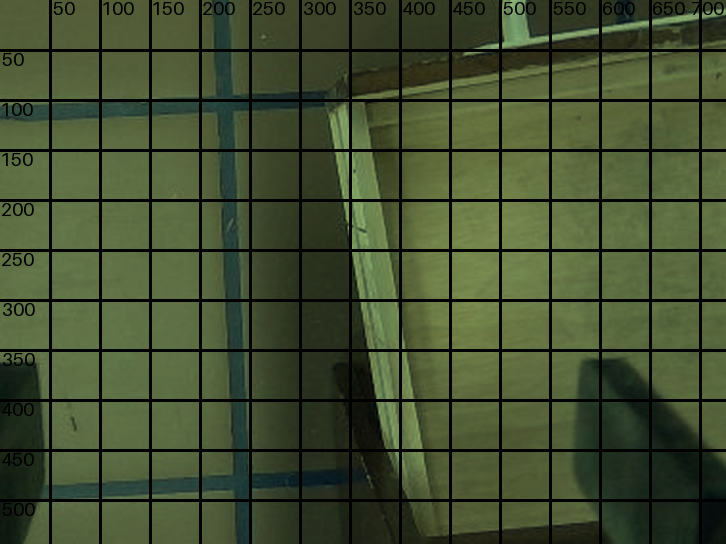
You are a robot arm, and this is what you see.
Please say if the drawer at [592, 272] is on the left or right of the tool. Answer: right
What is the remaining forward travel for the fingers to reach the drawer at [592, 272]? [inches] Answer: 10.4
